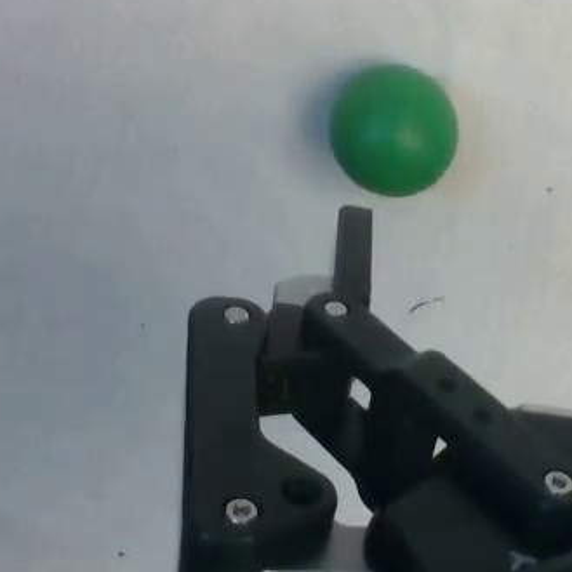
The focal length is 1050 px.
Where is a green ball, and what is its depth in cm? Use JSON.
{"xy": [392, 131], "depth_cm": 34.9}
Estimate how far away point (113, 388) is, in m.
0.474
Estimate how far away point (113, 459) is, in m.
0.502
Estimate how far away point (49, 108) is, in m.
0.390
